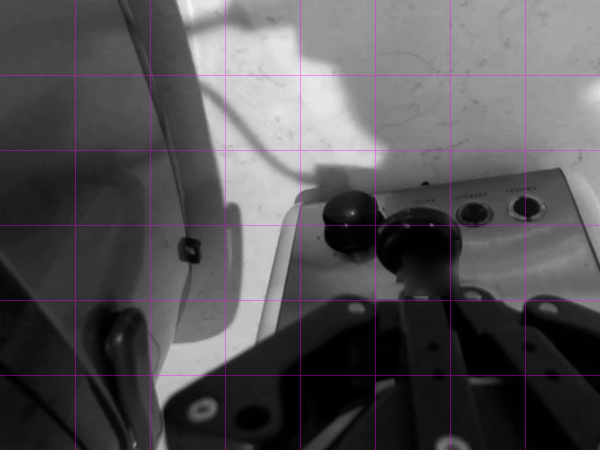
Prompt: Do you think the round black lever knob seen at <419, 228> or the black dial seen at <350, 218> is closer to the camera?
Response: That's the round black lever knob.

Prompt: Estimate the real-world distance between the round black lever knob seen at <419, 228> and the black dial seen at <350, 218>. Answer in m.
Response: Around 0.044 m, point to point.

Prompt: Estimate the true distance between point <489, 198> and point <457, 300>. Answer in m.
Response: roughly 0.098 m

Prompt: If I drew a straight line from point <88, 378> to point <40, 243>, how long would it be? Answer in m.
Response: It's about 0.056 m.

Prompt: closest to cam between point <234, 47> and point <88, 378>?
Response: Point <88, 378> is closer to the camera.

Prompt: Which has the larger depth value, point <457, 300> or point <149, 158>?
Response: Point <149, 158>, by depth.

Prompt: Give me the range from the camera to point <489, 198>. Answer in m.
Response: Point <489, 198> sits about 0.204 m away.

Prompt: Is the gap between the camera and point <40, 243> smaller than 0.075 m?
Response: no

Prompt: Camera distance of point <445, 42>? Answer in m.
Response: 0.195 m, roughly.

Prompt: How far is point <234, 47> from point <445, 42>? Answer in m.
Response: Straight line: 0.094 m.

